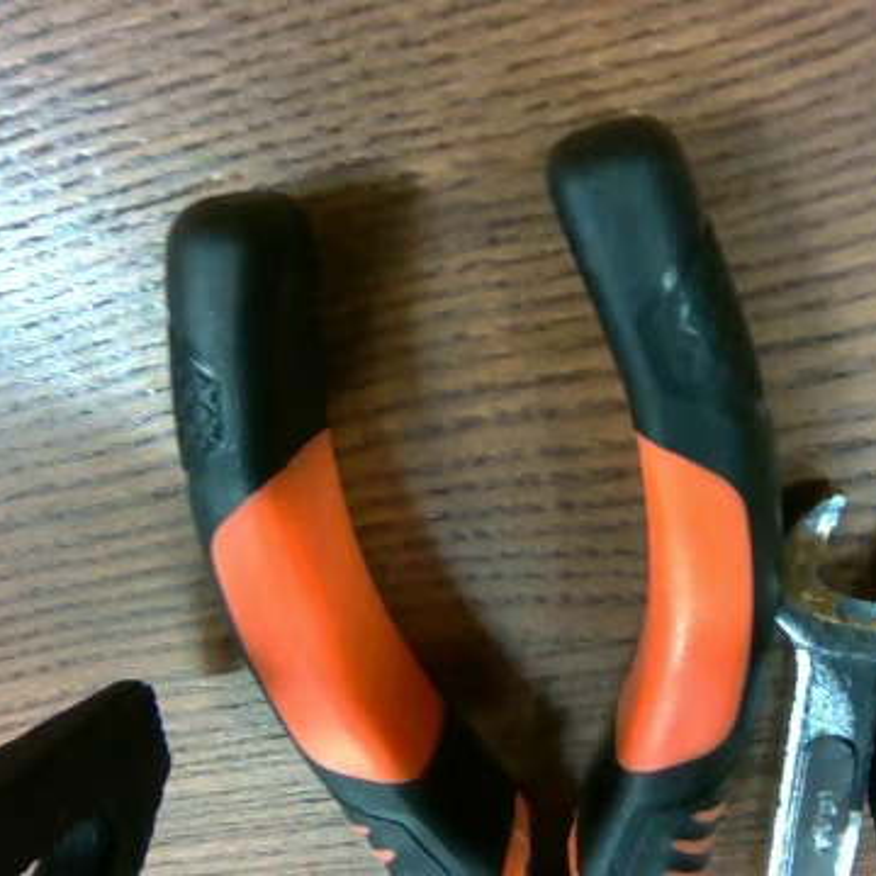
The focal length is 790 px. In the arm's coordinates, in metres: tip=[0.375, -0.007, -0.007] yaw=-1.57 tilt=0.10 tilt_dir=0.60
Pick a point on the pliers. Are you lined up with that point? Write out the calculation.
Pliers: at (427, 792)
Going straight down, the gripper lands at: (514, 692)
Gap right in the image: about -0.009 m
Gap up in the image: about -0.001 m
Image right, in the arm's axes = (cos(yaw), sin(yaw)) = (cos(-1.57), sin(-1.57)) = (0.001, -1.000)
Image up, in the arm's axes = (-sin(yaw), cos(yaw)) = (1.000, 0.001)
Move = gap right * image right + gap up * image up = -0.009 * (0.001, -1.000) + (-0.001) * (1.000, 0.001) = (-0.001, 0.009) m
New position = tip + move = (0.375, -0.007) + (-0.001, 0.009) = (0.374, 0.002) m
Distance to move = sqrt((-0.001)^2 + 0.009^2) = 0.009 m
Lined up (within 0.02 m)? 0.009 < 0.02, so yes
